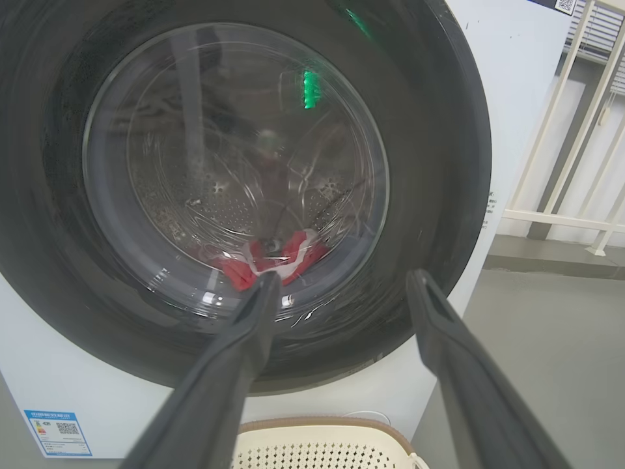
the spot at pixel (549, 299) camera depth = 116.1 centimeters.
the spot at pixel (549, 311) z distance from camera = 108.2 centimeters.
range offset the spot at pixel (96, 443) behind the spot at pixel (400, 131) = 18.5 centimeters.
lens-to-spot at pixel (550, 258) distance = 137.6 centimeters.
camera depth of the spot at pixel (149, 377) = 38.5 centimeters.
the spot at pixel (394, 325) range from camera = 36.6 centimeters.
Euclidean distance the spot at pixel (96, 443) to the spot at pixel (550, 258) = 172.1 centimeters.
